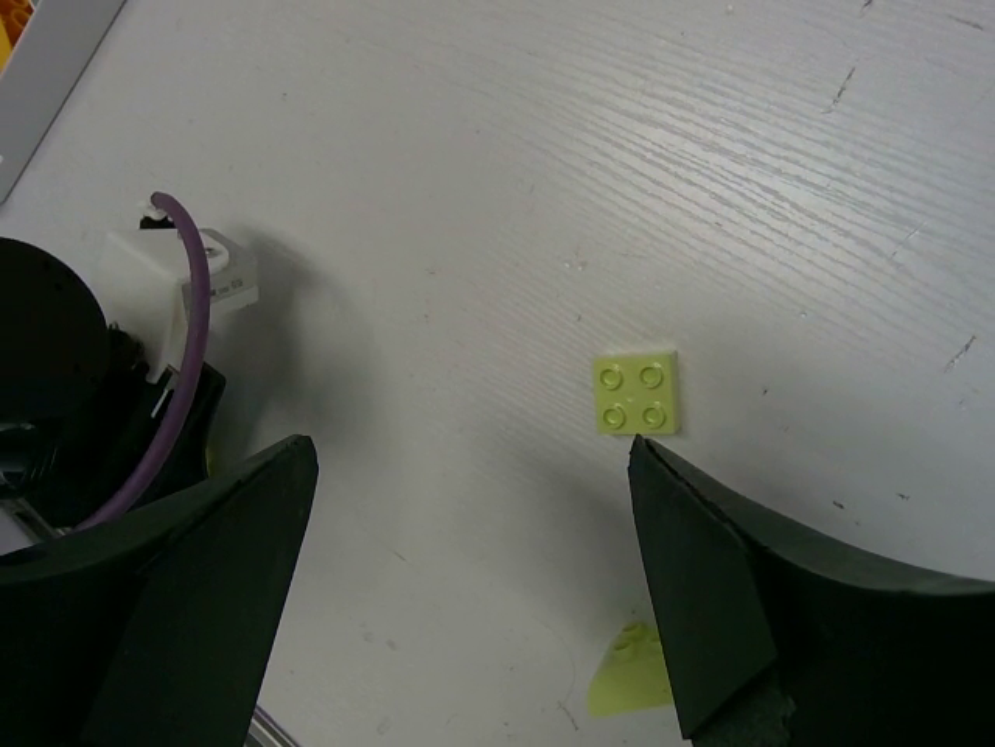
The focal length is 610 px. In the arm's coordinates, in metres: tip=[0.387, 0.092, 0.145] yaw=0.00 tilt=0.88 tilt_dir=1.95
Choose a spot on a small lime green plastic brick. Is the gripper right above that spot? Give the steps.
Small lime green plastic brick: at (633, 385)
Going straight down, the gripper lands at: (592, 402)
Gap right in the image ≈ 0.016 m
Gap up in the image ≈ 0.008 m
Image right, in the arm's axes = (cos(yaw), sin(yaw)) = (cos(0.00), sin(0.00)) = (1.000, 0.000)
Image up, in the arm's axes = (-sin(yaw), cos(yaw)) = (0.000, 1.000)
Move = gap right × image right + gap up × image up = 0.016 × (1.000, 0.000) + 0.008 × (0.000, 1.000) = (0.016, 0.008) m
Target = tip + move = (0.387, 0.092) + (0.016, 0.008) = (0.403, 0.100) m
Length of the move = √(0.016² + 0.008²) = 0.018 m
Lined up (within 0.02 m)? 0.018 < 0.02, so yes
